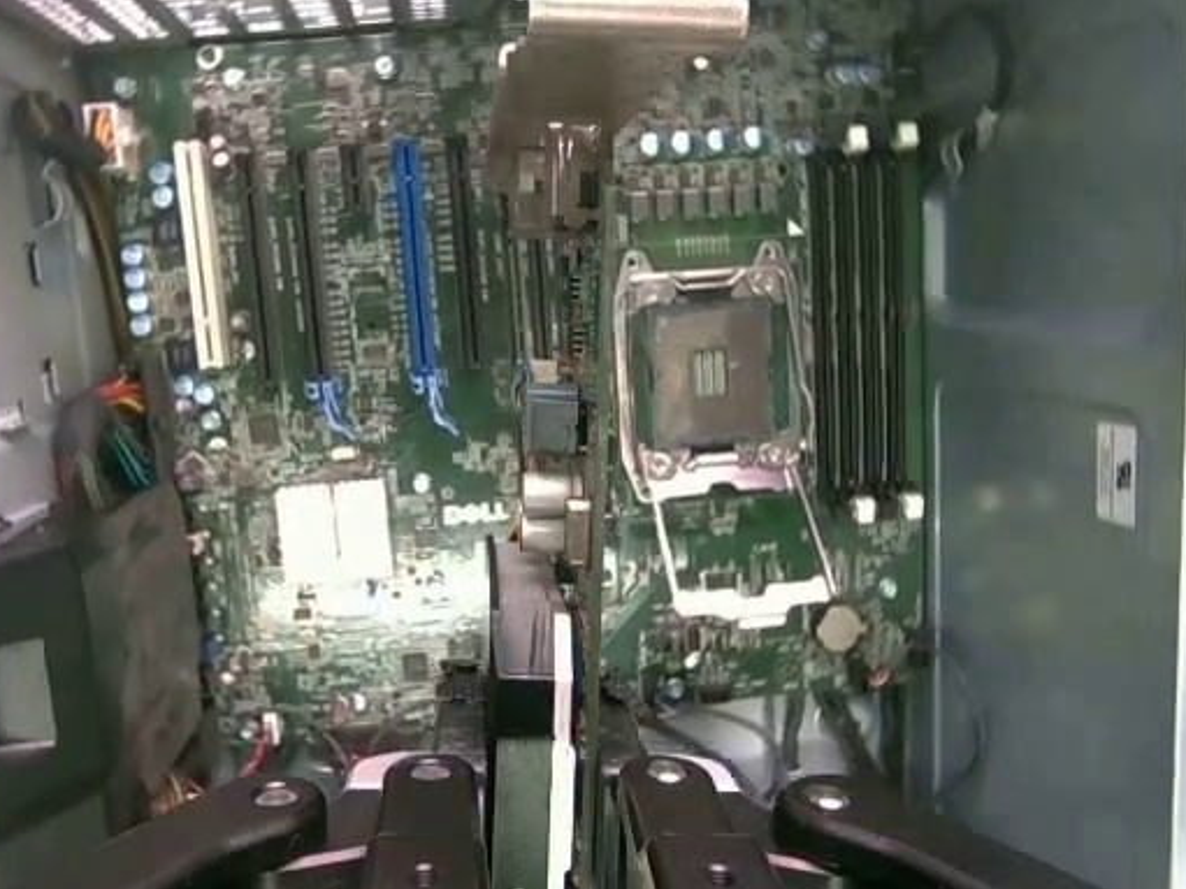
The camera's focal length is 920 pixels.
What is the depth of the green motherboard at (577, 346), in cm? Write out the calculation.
Actual span ≈ 30.2 cm
Edges: (175, 407), (917, 295)
Span in pixels = √((917 − 175)² + (407 − 295)²) = 750 px
Depth = focal length × actual span ÷ span in pixels = 920 × 30.2 ÷ 750 = 37.0 cm
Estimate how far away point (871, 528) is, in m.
0.39
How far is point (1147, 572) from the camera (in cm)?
25.4
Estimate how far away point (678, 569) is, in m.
0.39
